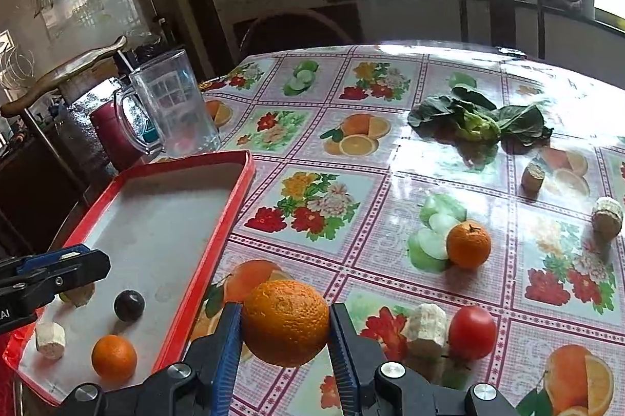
[request] Determine the physical width of the orange at (284, 321). Answer in inches.
[reply] 1.3
[request] Does the orange at (284, 321) or the tray sit farther from the camera?
[reply] tray
